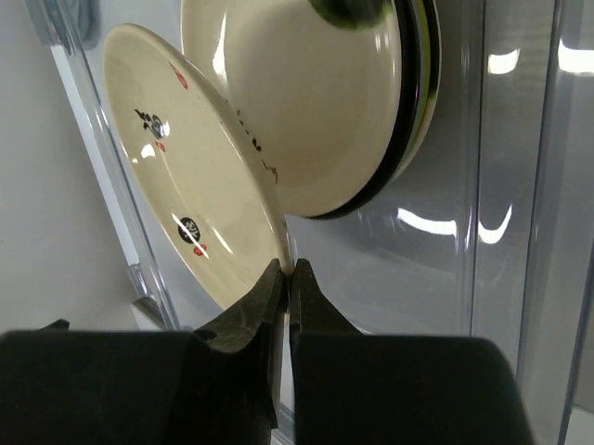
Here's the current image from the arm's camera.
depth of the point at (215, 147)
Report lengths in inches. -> About 6.2 inches.
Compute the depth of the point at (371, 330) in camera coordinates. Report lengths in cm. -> Its depth is about 28.5 centimetres.
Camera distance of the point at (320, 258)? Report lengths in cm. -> Roughly 29.6 centimetres.
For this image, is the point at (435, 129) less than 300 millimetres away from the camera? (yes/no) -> Yes
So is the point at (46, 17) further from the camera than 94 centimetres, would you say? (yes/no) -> No
